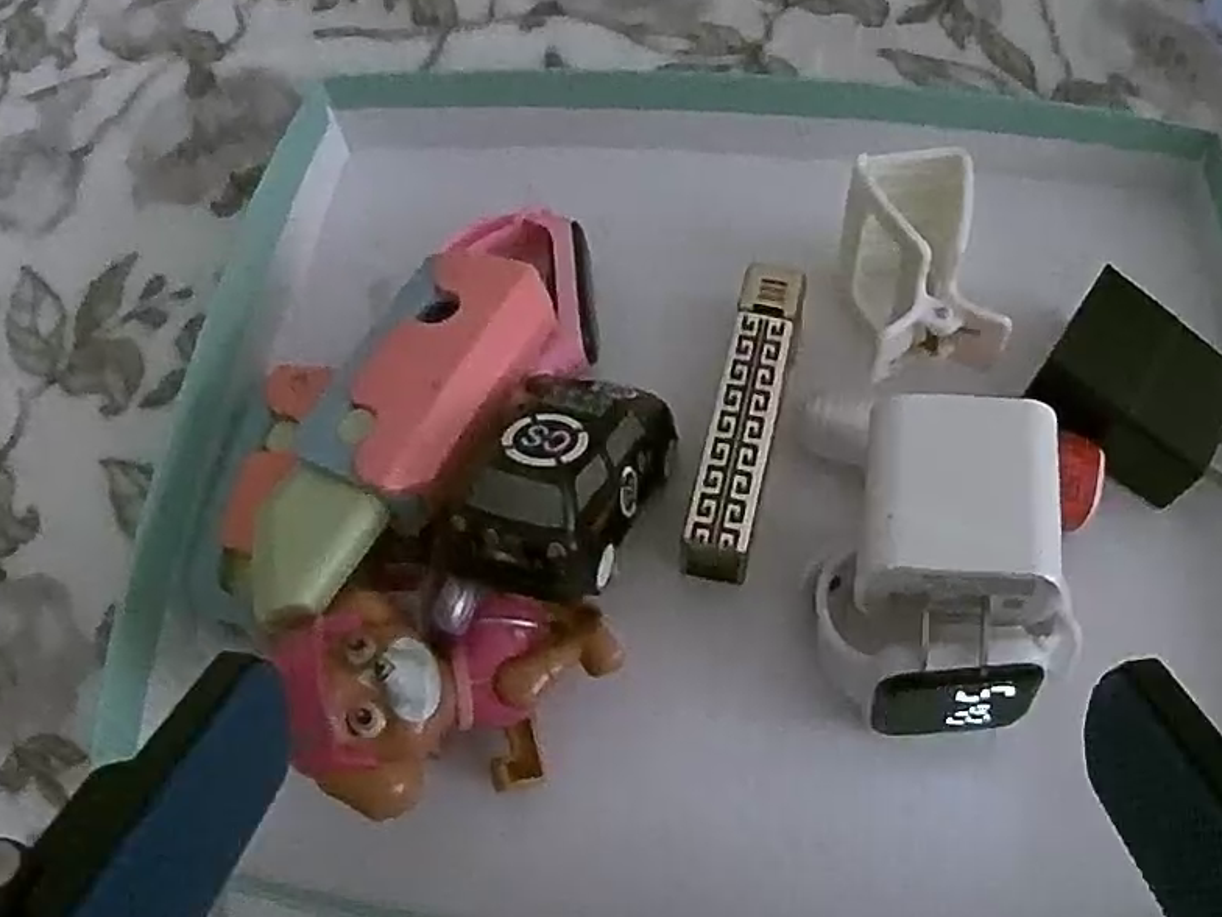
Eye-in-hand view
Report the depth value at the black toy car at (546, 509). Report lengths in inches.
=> 7 in
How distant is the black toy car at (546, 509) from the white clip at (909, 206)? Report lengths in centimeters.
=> 12 cm
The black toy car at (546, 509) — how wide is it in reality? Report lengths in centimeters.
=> 4 cm
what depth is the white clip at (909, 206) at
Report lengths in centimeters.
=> 23 cm
